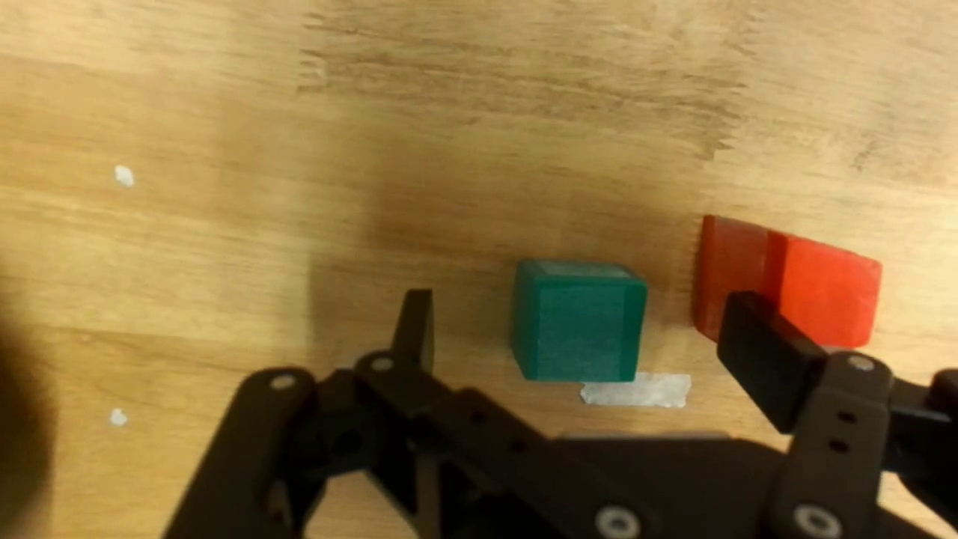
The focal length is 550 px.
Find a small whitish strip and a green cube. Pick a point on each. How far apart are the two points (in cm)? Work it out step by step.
Small whitish strip: at (656, 390), depth ≈ 19.3 cm
Green cube: at (577, 298), depth ≈ 15.4 cm
Offset in the image plane ≈ 4.9 cm
Depth offset = 19.3 - 15.4 = 3.9 cm
Straight-line distance = sqrt(offset in the image plane^2 + depth offset^2) = sqrt(4.9^2 + 3.9^2) = 6.3 cm
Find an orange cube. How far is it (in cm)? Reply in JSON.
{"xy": [819, 281], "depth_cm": 14.7}
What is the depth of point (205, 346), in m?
0.172
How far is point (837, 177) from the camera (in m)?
0.183
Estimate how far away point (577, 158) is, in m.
0.172
